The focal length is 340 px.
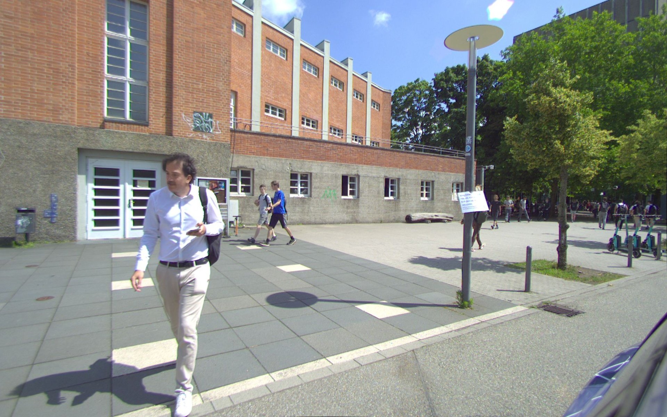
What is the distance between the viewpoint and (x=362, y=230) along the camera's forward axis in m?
14.6

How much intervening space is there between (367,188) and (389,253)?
32.3ft

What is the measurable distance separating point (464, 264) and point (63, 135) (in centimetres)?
1091

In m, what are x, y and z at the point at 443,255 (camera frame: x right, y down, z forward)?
(3.06, 1.31, 9.22)

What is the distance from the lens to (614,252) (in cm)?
1097

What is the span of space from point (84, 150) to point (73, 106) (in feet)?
3.83

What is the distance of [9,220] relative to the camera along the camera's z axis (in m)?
8.80

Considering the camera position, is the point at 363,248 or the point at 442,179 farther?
the point at 442,179

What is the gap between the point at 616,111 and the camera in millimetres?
27808

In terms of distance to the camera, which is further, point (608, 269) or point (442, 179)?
point (442, 179)

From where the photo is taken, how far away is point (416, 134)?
3874 cm

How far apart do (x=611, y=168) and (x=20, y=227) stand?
34053mm

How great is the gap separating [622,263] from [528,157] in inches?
147

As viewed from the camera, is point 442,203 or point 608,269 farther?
point 442,203

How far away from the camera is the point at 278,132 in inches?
762

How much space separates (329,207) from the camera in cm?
1741

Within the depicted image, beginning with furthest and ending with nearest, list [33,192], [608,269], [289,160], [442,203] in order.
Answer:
[442,203] → [289,160] → [33,192] → [608,269]

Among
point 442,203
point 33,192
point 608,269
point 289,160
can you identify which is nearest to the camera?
point 608,269

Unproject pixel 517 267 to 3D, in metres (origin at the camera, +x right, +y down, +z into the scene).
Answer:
(4.34, 1.40, 7.93)

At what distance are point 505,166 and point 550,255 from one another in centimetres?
2365

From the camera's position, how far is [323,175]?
1720 cm

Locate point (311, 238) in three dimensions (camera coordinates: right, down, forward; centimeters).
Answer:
(-60, 111, 1155)

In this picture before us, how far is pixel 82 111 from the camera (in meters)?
9.67
